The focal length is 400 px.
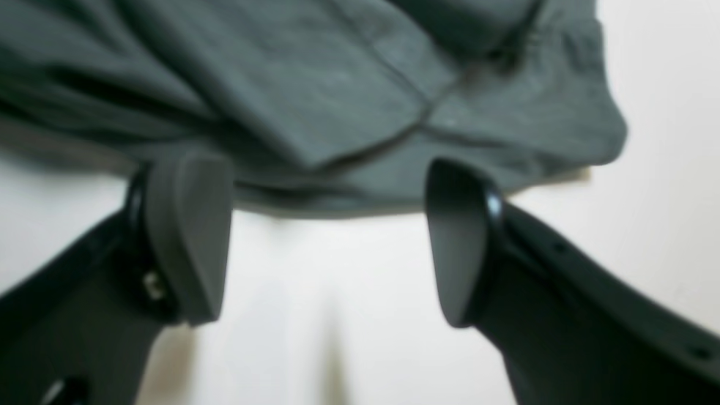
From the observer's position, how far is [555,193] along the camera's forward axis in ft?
0.767

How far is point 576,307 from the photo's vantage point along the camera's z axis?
6.5 cm

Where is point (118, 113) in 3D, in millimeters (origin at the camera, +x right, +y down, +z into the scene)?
(-98, -36, 155)

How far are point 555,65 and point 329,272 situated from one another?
7.10 inches

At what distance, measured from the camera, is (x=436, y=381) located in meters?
0.198

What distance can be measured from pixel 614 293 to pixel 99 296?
8.5cm

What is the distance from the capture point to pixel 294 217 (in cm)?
18.6

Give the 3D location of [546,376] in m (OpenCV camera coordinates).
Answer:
(0.033, 0.031, 0.073)

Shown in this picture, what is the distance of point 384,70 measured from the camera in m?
0.206

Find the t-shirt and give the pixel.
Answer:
[297,63]

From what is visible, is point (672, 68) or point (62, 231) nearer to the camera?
point (62, 231)

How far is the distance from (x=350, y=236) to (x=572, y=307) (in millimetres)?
133

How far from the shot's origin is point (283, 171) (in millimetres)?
180

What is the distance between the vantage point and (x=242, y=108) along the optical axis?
0.542ft

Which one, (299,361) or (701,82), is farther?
(701,82)

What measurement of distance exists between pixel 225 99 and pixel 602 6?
236 mm

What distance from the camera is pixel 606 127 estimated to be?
0.248 meters

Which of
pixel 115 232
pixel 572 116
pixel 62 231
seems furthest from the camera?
pixel 572 116
